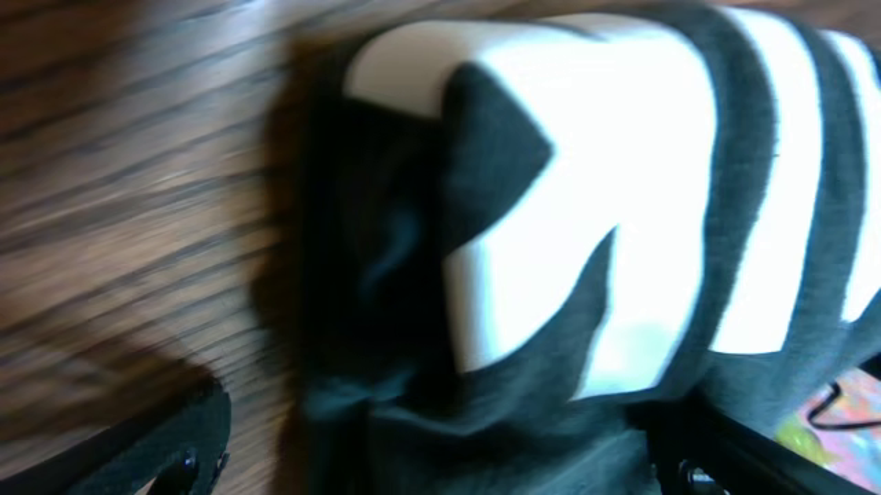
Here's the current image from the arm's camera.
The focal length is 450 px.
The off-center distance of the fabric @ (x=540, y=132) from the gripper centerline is 14 mm right.
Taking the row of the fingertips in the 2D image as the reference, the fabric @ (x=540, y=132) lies above it.
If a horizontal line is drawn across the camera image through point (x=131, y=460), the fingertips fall above it.
